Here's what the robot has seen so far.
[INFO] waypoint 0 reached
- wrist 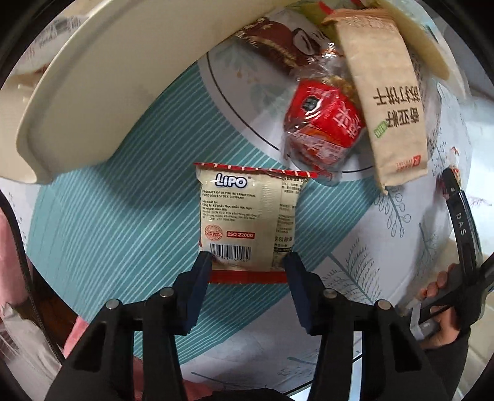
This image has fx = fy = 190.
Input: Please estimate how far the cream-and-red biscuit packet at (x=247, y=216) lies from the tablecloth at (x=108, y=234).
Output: 0.095 m
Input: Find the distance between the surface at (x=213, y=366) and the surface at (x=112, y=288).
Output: 0.127 m
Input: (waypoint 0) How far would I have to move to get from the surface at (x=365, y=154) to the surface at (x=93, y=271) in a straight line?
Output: 0.226 m
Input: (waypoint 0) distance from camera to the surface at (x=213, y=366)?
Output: 0.143 m
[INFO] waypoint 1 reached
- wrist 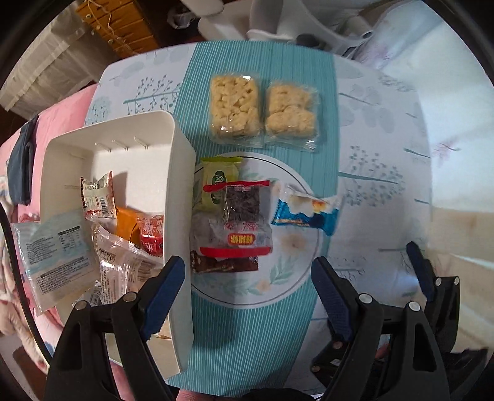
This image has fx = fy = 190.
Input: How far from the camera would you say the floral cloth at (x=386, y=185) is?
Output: 0.224 m
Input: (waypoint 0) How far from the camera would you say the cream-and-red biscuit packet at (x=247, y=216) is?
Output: 0.109 m
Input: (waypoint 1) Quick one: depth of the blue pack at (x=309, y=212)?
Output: 0.205 m
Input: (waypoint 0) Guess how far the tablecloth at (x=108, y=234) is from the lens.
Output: 0.104 m
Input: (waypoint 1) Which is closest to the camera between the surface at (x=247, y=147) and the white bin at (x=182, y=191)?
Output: The white bin at (x=182, y=191)
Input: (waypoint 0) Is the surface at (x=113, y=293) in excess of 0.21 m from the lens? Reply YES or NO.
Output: NO
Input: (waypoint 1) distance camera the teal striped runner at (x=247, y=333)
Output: 0.237 m
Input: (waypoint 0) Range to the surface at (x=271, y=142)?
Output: 0.108 m
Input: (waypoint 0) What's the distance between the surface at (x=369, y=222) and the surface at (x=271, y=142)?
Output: 0.101 m
